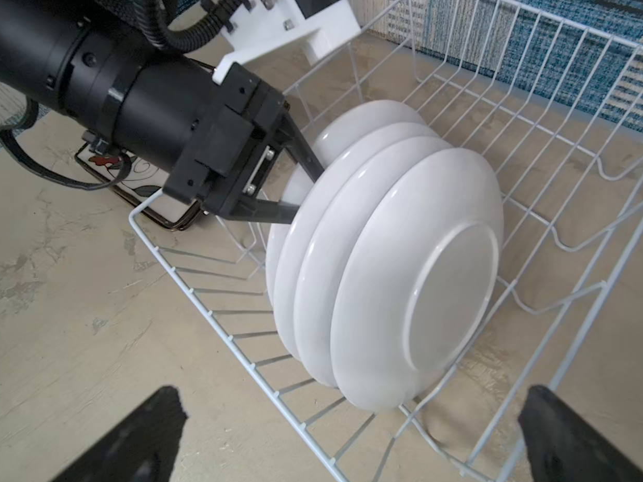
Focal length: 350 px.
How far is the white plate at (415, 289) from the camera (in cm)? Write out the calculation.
Actual size ≈ 16.9 cm
Edge pixels: (355, 405), (480, 155)
Size in the image = √((480 − 355)² + (405 − 155)²) = 280 px
Distance from the camera = focal length × actual size / size in the image = 350 × 16.9 / 280 = 21.1 cm
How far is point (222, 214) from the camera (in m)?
0.183
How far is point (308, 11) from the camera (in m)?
0.196
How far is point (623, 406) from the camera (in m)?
0.300
